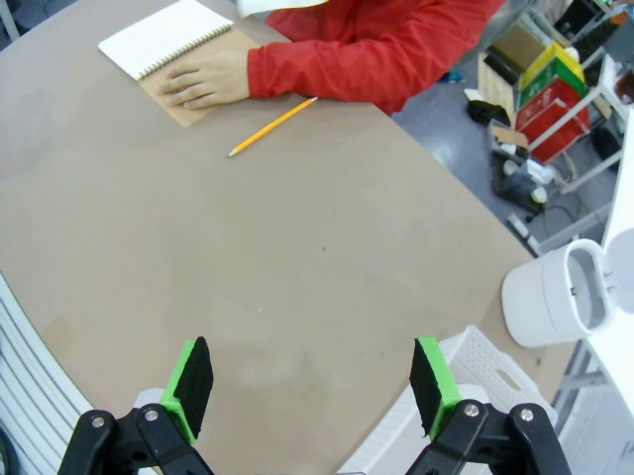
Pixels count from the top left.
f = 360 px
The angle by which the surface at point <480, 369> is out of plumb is 9 deg.
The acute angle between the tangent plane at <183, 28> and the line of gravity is 89 deg.
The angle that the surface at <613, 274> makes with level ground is 86 deg.
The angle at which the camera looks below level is 66 deg.
